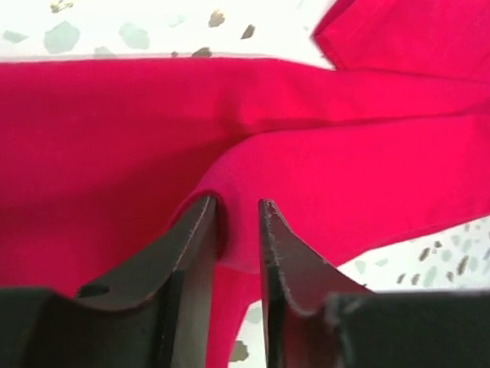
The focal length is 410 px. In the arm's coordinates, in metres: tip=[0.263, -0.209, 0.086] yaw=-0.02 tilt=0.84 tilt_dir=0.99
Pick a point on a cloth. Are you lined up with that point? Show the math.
Cloth: pixel (448, 120)
Spot straight below the gripper: (168, 165)
Offset right in the image ≈ 0.224 m
Offset up in the image ≈ 0.011 m
Image right, in the arm's axes = (cos(yaw), sin(yaw)) = (cos(-0.02), sin(-0.02)) = (1.000, -0.020)
Image up, in the arm's axes = (-sin(yaw), cos(yaw)) = (0.020, 1.000)
Move = offset right * image right + offset up * image up = 0.224 * (1.000, -0.020) + 0.011 * (0.020, 1.000) = (0.224, 0.007) m
Goal = tip + move = (0.263, -0.209) + (0.224, 0.007) = (0.487, -0.202) m
Distance to move = sqrt(0.224^2 + 0.007^2) = 0.224 m
Lined up (within 0.02 m)? 0.224 >= 0.02, so no
